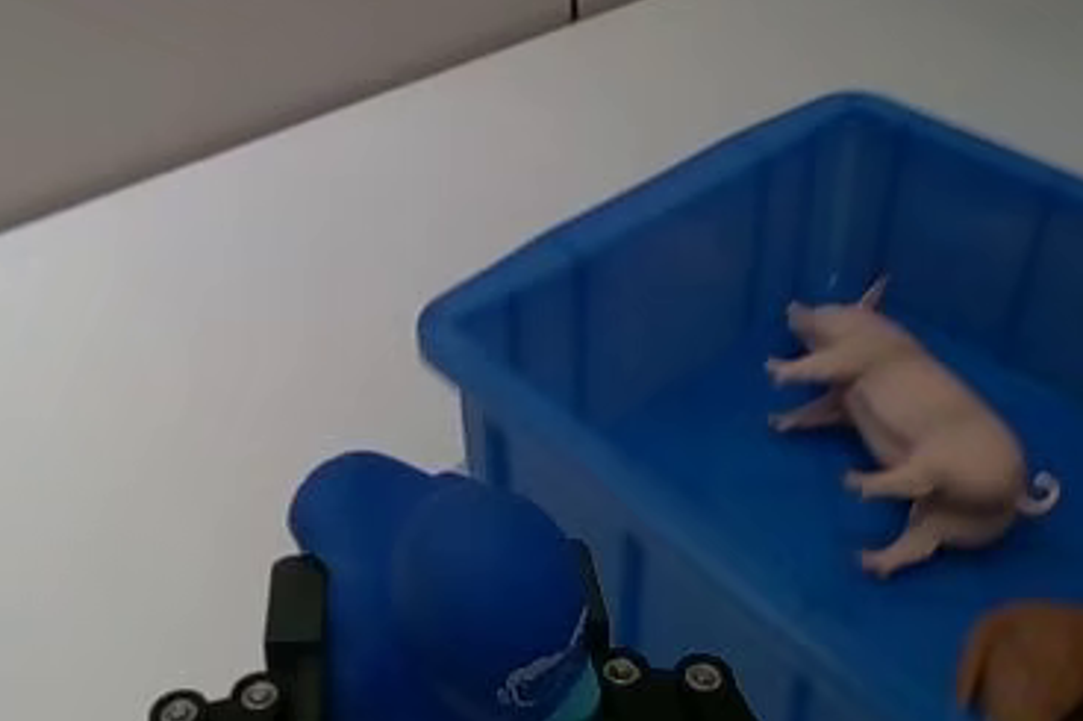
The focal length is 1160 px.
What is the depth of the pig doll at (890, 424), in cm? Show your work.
Real size ≈ 8.0 cm
Opposite edges: (816, 306), (970, 550)
Size in the image = √((970 - 816)² + (550 - 306)²) = 289 px
Distance = focal length × real size / size in the image = 1160 × 8.0 / 289 = 32.1 cm
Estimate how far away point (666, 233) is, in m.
0.323
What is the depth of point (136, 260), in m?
0.434
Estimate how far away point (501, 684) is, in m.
0.143
